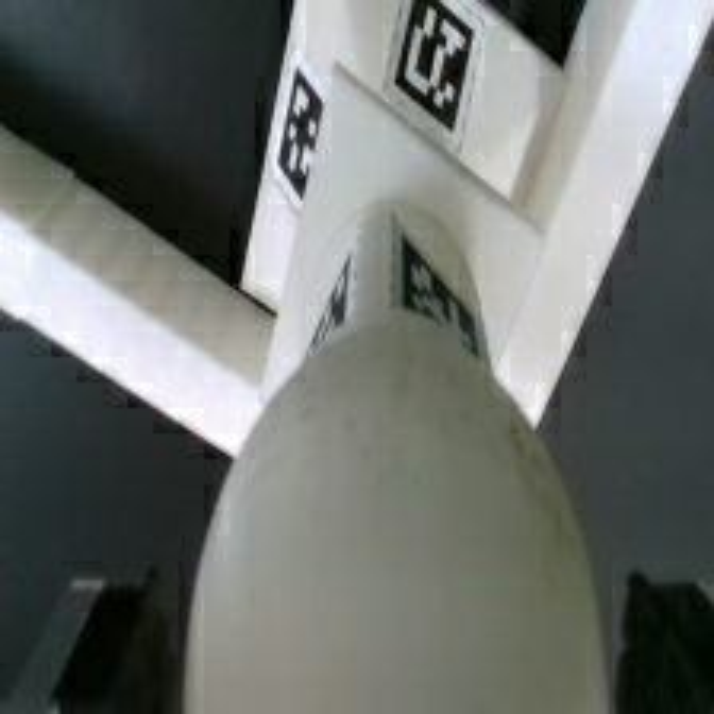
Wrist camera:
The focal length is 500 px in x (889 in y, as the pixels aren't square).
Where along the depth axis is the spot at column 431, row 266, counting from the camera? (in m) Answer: The spot at column 431, row 266 has a depth from the camera of 0.112 m.
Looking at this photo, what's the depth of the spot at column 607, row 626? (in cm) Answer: In this image, the depth of the spot at column 607, row 626 is roughly 24.3 cm.
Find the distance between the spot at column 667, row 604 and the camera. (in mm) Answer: In camera coordinates, the spot at column 667, row 604 has a depth of 77 mm.
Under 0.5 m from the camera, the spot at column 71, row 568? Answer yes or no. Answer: yes
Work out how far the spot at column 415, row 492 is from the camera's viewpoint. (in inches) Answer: The spot at column 415, row 492 lies at roughly 2.4 in from the camera.
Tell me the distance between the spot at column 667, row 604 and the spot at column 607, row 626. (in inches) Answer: The distance from the spot at column 667, row 604 to the spot at column 607, row 626 is 7.4 in.
